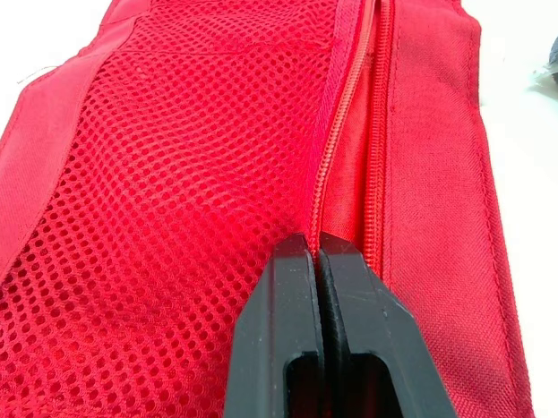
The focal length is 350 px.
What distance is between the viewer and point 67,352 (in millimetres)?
94

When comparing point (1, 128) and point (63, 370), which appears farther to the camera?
point (1, 128)

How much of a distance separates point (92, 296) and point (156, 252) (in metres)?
0.02

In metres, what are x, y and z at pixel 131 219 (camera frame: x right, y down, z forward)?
(-0.047, 0.003, 0.110)

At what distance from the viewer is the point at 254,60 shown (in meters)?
0.13

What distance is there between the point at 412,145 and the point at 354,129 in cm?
1.9

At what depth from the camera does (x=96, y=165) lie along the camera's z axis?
123 millimetres

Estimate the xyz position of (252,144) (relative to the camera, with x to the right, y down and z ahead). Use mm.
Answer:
(-9, -22, 123)

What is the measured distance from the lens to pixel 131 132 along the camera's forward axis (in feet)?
0.42

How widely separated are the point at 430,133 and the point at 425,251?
41 millimetres

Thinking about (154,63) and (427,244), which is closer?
(427,244)

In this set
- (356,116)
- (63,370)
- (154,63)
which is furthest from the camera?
(154,63)

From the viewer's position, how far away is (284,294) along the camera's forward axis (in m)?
0.07

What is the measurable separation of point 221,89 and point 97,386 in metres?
0.10

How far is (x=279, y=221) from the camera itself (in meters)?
0.11

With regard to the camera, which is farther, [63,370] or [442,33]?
[442,33]

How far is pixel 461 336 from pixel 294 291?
1.89 inches

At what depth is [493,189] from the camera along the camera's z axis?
0.10 meters

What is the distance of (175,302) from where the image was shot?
97mm

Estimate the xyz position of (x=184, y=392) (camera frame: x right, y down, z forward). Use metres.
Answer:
(-0.023, 0.045, 0.085)

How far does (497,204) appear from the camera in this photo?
102 millimetres

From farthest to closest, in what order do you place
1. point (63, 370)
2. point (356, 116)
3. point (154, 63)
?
point (154, 63) > point (356, 116) > point (63, 370)
